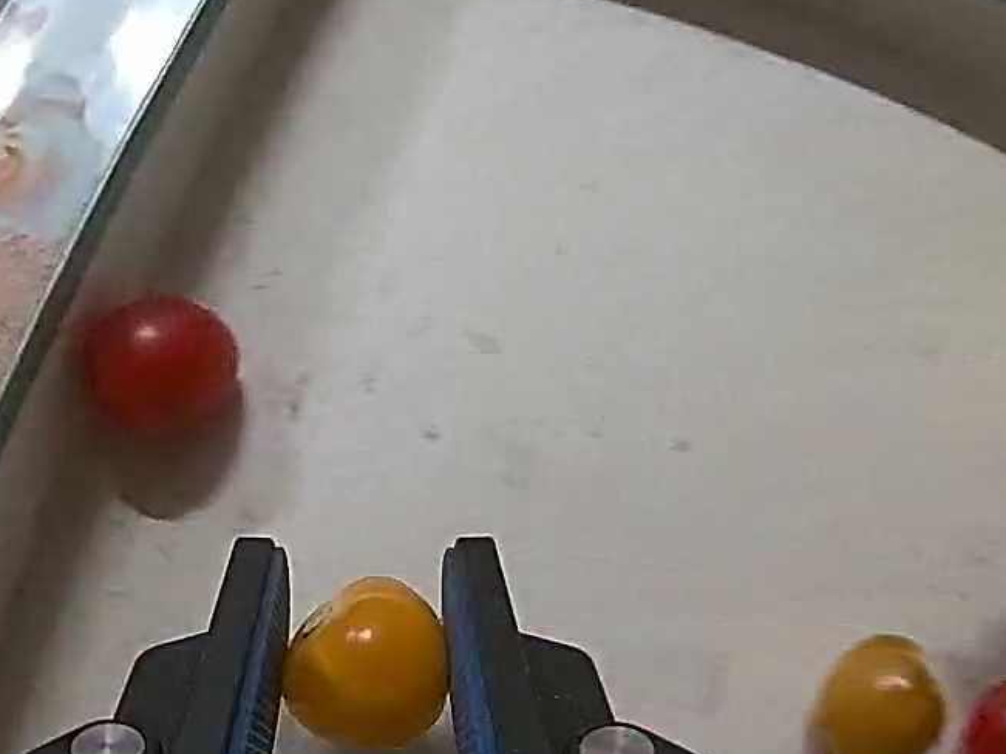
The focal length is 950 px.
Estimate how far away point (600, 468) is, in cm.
15.5
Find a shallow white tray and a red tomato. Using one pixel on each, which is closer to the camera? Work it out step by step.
Shallow white tray: at (645, 218), depth ≈ 17.5 cm
Red tomato: at (164, 357), depth ≈ 14.1 cm
Compare the depths: 14.1 < 17.5
Answer: red tomato
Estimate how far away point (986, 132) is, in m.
0.189
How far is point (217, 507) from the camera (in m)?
0.150
